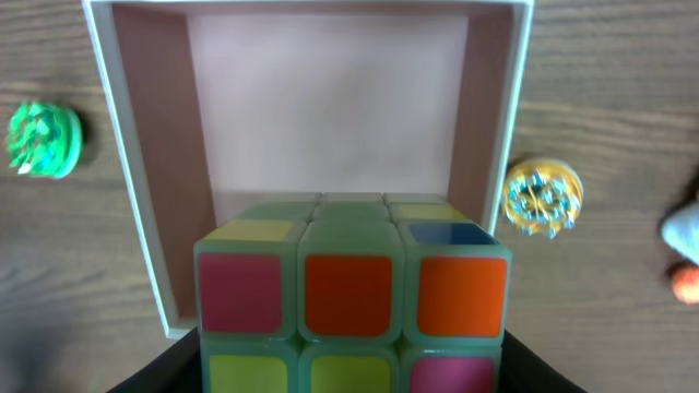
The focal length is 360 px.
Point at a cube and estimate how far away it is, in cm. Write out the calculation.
Location: (351, 251)
Edge pixels: (298, 281), (401, 283)
Size in the image = sqrt((401 - 298)**2 + (283 - 281)**2) = 103 px
Physical size ~ 1.8 cm
Distance = focal length * physical size / size in the image = 360 * 1.8 / 103 = 6.3 cm
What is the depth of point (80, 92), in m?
0.26
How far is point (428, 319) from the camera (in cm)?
6.2
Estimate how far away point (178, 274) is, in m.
0.23
